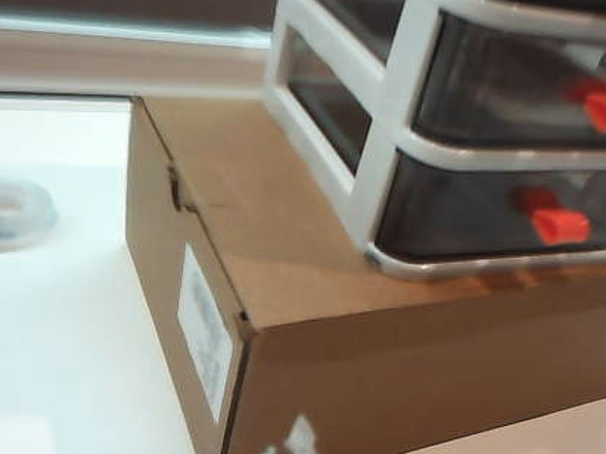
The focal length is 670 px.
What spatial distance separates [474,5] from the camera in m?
0.212

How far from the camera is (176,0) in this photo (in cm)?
62.6

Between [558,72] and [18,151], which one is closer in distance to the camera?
[558,72]

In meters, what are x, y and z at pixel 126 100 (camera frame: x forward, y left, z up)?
(0.552, 0.142, 0.102)

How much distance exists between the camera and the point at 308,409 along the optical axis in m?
0.261

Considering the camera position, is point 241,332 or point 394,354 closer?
point 241,332

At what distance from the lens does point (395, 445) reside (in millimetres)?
299

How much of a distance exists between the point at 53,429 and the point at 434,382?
15.8 centimetres

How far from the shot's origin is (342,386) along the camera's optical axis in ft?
0.860

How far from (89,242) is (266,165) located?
13.4cm

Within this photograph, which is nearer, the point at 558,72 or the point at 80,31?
the point at 558,72

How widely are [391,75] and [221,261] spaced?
0.092 metres

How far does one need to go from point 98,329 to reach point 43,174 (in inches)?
5.90

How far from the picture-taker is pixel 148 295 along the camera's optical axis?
0.348 meters

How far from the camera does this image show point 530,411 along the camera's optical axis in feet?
1.096

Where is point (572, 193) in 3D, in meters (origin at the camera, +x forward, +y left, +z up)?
(0.276, -0.114, 0.014)

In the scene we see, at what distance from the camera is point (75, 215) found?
408 mm

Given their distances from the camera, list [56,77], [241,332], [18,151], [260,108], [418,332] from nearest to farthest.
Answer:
1. [241,332]
2. [418,332]
3. [260,108]
4. [18,151]
5. [56,77]

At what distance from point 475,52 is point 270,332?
0.117 meters

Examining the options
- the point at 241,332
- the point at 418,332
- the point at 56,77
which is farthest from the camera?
the point at 56,77

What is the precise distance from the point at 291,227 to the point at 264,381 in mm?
66

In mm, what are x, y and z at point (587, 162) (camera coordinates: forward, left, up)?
(263, -115, 26)

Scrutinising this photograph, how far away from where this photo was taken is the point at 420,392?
0.289 meters
